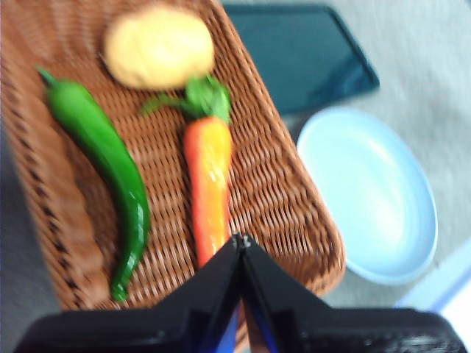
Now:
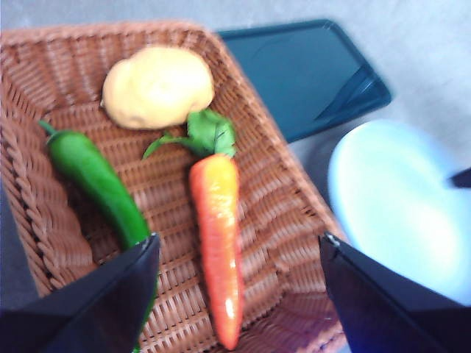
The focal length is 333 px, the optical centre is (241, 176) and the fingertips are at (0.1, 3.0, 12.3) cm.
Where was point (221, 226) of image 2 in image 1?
[213, 187]
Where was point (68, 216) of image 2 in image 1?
[63, 164]
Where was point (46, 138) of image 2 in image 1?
[45, 86]
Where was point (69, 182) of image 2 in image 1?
[66, 131]
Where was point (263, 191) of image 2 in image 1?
[254, 159]
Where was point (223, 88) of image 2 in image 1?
[224, 56]
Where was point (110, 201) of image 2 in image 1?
[108, 154]
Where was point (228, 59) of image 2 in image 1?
[231, 29]
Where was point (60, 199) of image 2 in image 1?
[57, 146]
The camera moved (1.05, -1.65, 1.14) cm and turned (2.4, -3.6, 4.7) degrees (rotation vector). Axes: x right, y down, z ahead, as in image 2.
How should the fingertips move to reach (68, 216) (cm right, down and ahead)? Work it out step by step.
Match in image 1: (63, 164)
Lens distortion: small
With the camera's turn undone = (63, 164) rotated by (-2.4, 3.6, -4.7) degrees = (89, 191)
Parallax in y = 191 − 216 = -25 px
Pixels from centre = 191 − 176 = 15 px
Depth = (focal length × move down − pixels from centre × move ahead) ÷ parallax = (333 × (-1.65) − 15 × 1.14) ÷ (-25) = (-549.45 − 17.1) ÷ (-25) = -566.55 ÷ (-25) = 22.7 cm
Right of the camera = (x − centre x) × depth ÷ focal length = (68 − 241) × 22.7 ÷ 333 = -11.8 cm
Down from the camera = (y − centre y) × depth ÷ focal length = (216 − 176) × 22.7 ÷ 333 = 2.7 cm
From the fingertips = (right, down, depth) − fingertips = (-11.8, 2.7, 22.7) − (0.1, 3.0, 12.3) = (-11.9, -0.3, 10.4) cm
Would closing now pinch that exact spot? no
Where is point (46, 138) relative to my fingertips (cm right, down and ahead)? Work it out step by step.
Match in image 1: (45, 86)
Lens distortion: small
With the camera's turn undone = (45, 86) rotated by (-2.4, 3.6, -4.7) degrees = (68, 118)
Parallax in x = 68 − 46 = 22 px
Pixels from centre = 68 − 241 = -173 px
Depth = (focal length × move right − pixels from centre × move ahead) ÷ parallax = (333 × 1.05 − (-173) × 1.14) ÷ 22 = (349.65 − (-197.22)) ÷ 22 = 546.87 ÷ 22 = 24.9 cm
Right of the camera ≈ -14.4 cm
Down from the camera ≈ -2.8 cm
From the fingertips = (right, down, depth) − fingertips = (-14.4, -2.8, 24.9) − (0.1, 3.0, 12.3) = (-14.5, -5.8, 12.6) cm
Would closing now pinch that exact spot? no
